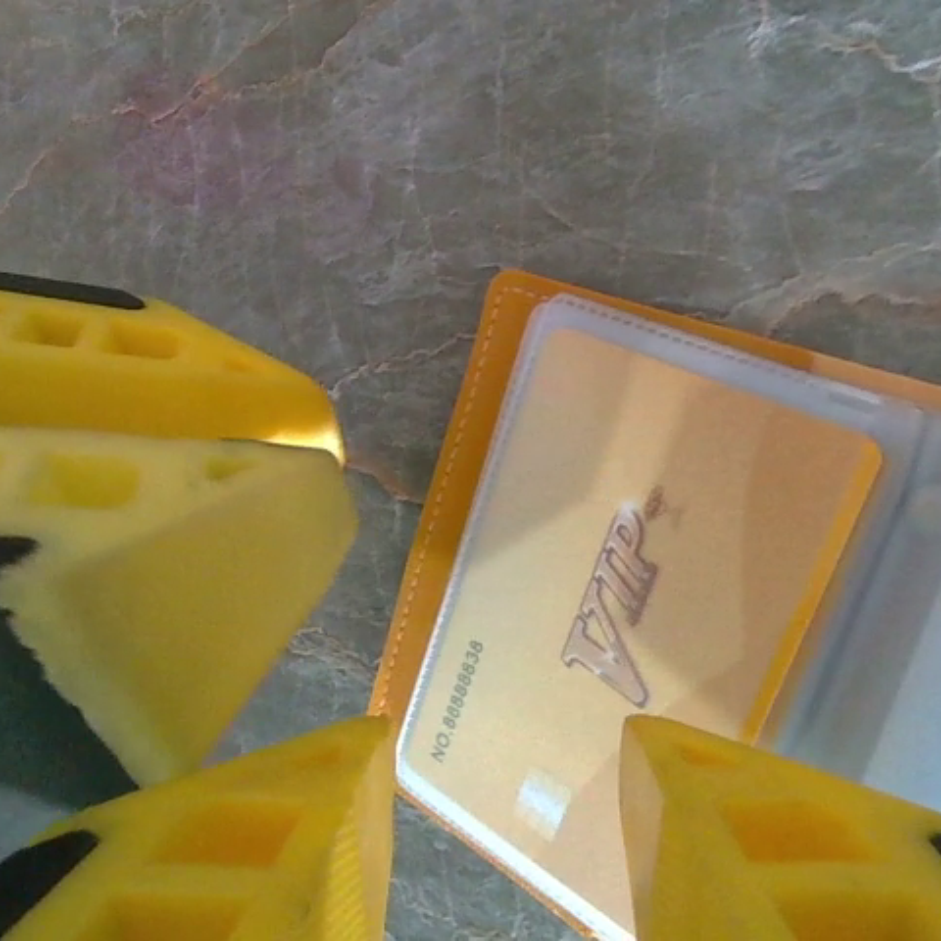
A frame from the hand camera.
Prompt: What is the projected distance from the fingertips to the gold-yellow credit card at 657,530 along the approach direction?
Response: ~1.3 in.

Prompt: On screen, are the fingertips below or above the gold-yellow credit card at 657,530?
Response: Below.

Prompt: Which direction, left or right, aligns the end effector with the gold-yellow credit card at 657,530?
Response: Right.

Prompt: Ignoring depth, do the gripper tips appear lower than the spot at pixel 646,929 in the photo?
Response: No.

